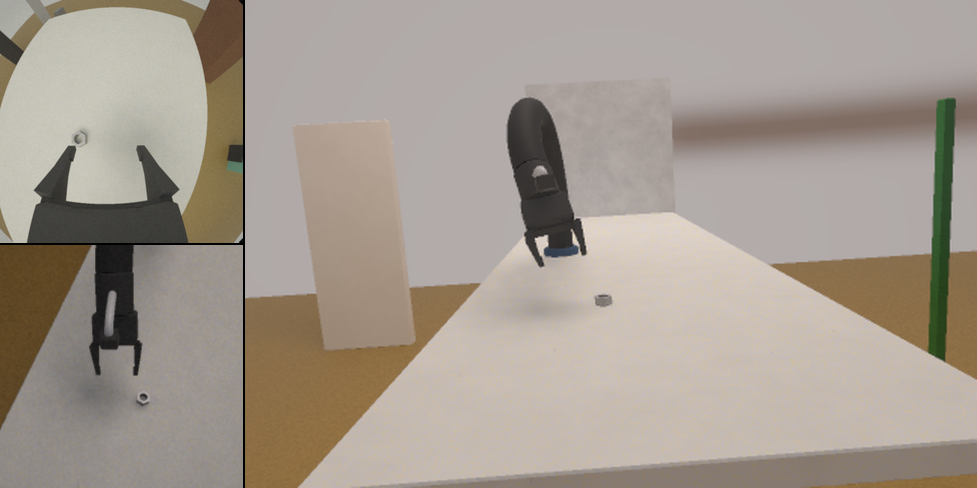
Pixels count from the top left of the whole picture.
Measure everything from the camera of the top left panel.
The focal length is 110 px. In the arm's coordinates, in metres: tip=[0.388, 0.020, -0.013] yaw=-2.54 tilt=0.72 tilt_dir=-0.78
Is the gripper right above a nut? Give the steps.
Nut: pixel (75, 138)
Going straight down, the gripper lands at: (113, 144)
Error right in the image ≈ -0.068 m
Error up in the image ≈ 0.009 m
Image right, in the arm's axes = (cos(yaw), sin(yaw)) = (cos(-2.54), sin(-2.54)) = (-0.824, -0.566)
Image up, in the arm's axes = (-sin(yaw), cos(yaw)) = (0.566, -0.824)
Move = error right × image right + error up × image up = -0.068 × (-0.824, -0.566) + 0.009 × (0.566, -0.824) = (0.061, 0.031) m
Target = tip + move = (0.388, 0.020) + (0.061, 0.031) = (0.449, 0.051) m
Distance to move = √(0.061² + 0.031²) = 0.068 m
Lined up (within 0.02 m)? 0.068 ≥ 0.02, so no
